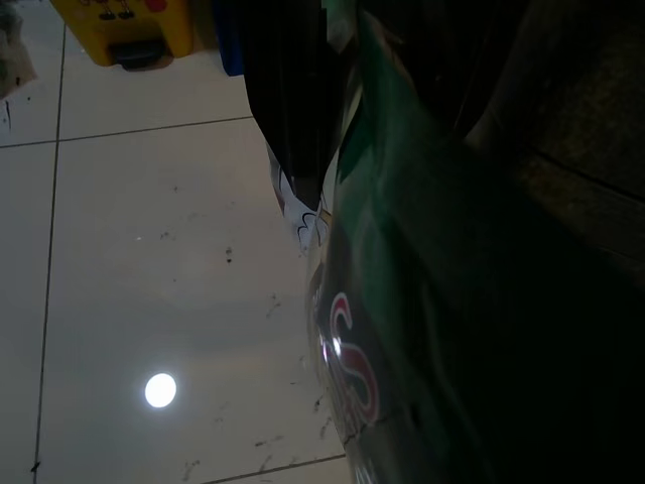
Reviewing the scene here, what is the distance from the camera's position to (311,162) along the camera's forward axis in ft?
0.28

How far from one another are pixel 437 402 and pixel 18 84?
0.76 metres

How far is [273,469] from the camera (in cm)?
44.4

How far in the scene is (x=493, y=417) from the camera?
0.06 meters

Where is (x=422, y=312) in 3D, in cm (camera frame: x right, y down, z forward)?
(1.6, 1.0, 6.3)

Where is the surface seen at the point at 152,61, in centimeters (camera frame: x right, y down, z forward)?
(-26.4, -29.3, 61.7)

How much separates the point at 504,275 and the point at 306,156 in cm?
4.6

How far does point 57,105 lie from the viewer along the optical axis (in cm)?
58.9

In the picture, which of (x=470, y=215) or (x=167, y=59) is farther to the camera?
(x=167, y=59)

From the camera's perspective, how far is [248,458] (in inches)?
17.61

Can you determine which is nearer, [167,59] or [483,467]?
[483,467]

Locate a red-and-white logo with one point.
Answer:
(365, 381)

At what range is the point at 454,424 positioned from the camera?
60 mm

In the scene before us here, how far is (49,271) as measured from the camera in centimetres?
52.1

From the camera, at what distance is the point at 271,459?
0.45 m

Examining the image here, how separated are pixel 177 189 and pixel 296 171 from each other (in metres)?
0.51

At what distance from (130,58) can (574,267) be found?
70.6 centimetres

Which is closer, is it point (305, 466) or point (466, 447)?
point (466, 447)
